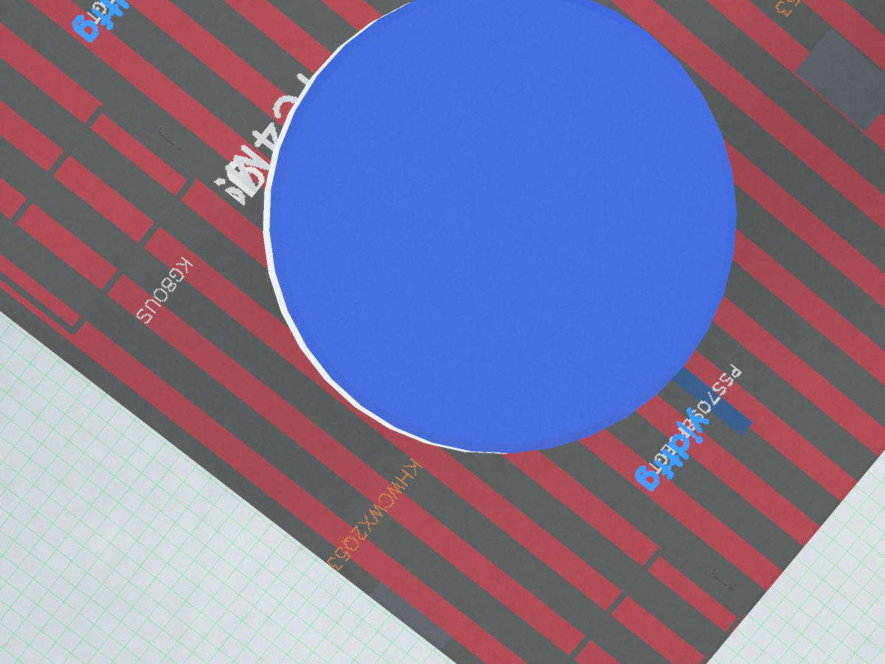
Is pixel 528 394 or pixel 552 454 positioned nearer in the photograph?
pixel 528 394

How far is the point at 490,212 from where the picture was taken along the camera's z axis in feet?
0.62

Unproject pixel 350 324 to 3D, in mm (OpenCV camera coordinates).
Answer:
(-16, -1, 189)

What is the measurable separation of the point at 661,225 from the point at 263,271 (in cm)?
16.3

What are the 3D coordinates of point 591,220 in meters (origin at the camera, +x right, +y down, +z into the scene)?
(0.026, -0.019, 0.189)

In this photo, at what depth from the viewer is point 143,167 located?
12.66 inches

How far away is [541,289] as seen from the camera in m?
0.19

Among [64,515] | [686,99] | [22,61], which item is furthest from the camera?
[64,515]

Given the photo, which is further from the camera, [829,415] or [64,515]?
[64,515]

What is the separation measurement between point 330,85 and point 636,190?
2.17 inches

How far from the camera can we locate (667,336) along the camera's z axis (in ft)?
0.62

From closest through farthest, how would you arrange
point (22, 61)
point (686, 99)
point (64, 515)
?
point (686, 99)
point (22, 61)
point (64, 515)

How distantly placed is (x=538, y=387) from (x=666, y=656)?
0.591 feet

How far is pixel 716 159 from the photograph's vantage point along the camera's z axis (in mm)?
188

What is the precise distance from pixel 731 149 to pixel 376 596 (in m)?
0.17

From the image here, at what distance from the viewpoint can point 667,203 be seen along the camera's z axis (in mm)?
189

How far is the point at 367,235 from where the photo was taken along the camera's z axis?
0.19 m

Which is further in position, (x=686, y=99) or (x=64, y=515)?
(x=64, y=515)

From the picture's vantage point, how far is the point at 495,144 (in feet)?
0.61

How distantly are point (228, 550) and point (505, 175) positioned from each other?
0.86 metres

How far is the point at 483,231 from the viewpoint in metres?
0.19

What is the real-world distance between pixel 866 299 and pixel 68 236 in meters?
0.24

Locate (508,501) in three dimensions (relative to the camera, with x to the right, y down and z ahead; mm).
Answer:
(20, 51, 332)
